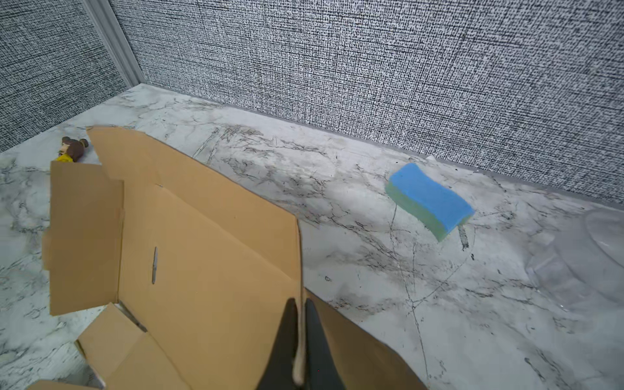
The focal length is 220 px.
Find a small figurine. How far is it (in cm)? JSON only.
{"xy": [72, 147], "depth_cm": 39.8}
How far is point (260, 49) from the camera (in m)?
0.47
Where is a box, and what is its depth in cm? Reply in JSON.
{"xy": [163, 240], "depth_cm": 18.2}
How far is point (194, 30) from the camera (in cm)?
50.0
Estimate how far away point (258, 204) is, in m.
0.12
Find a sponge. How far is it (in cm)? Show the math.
Pixel: (440, 209)
Edges: (414, 215), (440, 185)
Size in pixels = √((440 - 414)² + (215 - 185)²) = 40 px
Real size ≈ 5.9 cm
Distance from the camera = focal length × real size / size in pixels = 220 × 5.9 / 40 = 32.5 cm
